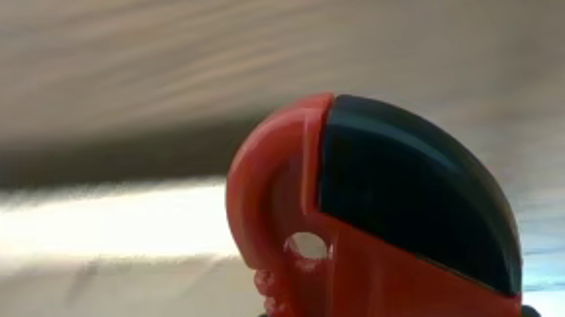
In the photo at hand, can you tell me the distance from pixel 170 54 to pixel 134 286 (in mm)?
97

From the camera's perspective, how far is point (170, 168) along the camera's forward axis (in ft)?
0.945

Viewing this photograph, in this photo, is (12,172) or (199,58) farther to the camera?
(12,172)

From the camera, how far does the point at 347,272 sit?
0.077 metres

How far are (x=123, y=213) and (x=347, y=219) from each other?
0.202 m

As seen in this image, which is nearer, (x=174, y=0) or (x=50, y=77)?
(x=174, y=0)

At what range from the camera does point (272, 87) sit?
26.2cm

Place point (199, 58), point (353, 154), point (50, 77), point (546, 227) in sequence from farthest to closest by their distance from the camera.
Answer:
1. point (50, 77)
2. point (199, 58)
3. point (546, 227)
4. point (353, 154)

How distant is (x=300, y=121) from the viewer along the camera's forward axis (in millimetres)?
74

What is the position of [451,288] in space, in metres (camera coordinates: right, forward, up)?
(0.020, 0.076, -0.016)

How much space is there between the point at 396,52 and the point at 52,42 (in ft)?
0.513

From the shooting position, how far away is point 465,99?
0.231 meters

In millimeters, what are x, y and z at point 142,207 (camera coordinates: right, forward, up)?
(-51, 259, -18)

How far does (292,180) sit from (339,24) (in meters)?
0.181

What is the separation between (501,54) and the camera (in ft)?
0.729

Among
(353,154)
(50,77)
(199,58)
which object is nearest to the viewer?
(353,154)

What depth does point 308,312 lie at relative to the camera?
0.080 m

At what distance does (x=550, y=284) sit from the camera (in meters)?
0.229

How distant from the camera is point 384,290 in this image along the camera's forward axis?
7.7cm

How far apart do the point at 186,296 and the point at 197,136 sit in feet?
0.213

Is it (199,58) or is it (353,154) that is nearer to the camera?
(353,154)

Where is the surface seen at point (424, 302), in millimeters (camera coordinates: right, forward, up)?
(17, 77, -17)

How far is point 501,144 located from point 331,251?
171 millimetres
